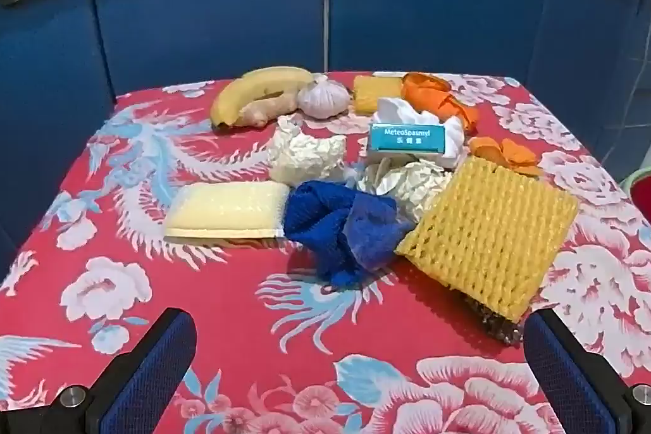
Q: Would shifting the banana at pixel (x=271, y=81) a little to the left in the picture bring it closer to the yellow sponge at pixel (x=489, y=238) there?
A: no
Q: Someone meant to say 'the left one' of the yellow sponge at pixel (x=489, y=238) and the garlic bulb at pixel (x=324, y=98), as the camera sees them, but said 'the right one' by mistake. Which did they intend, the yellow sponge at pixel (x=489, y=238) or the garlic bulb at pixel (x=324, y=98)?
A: the garlic bulb
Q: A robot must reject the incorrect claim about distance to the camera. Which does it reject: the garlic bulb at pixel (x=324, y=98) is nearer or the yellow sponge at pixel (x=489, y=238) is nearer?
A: the garlic bulb is nearer
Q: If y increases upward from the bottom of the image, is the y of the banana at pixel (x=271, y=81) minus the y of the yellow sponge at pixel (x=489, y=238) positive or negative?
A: positive
